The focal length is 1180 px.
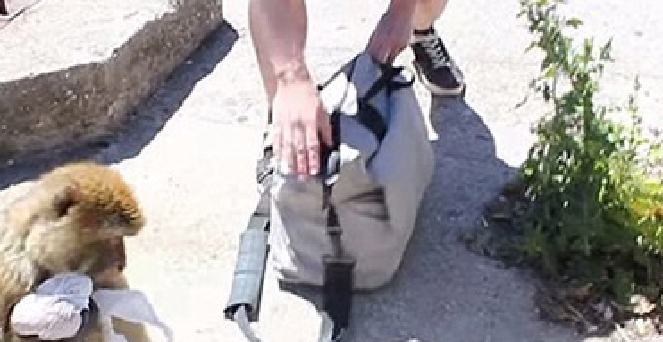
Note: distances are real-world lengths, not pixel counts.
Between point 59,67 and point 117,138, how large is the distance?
329mm

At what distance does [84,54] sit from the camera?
390 centimetres

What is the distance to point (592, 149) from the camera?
3.21 meters

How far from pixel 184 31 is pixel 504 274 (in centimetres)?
172

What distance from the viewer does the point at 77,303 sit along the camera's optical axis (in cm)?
218

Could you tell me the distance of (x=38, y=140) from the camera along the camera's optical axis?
389 centimetres

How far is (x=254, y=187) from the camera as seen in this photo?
3.74 metres

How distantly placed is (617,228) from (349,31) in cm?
178

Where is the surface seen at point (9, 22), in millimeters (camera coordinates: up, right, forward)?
(528, -1143, 4148)

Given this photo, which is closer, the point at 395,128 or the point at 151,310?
the point at 151,310

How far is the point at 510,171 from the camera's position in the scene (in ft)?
12.3

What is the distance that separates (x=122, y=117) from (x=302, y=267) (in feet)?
3.82

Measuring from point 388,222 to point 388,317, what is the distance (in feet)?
0.85

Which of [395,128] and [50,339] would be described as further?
[395,128]

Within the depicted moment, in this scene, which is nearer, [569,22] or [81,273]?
[81,273]

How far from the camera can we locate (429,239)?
346 cm

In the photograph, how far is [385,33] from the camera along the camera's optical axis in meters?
3.35

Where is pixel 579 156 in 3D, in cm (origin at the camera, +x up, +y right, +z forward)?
(4, 67, 322)

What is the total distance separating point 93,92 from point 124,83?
16 centimetres

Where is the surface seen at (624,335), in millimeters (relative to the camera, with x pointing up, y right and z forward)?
(-426, 757, 3069)

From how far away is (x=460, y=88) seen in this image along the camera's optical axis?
416 cm
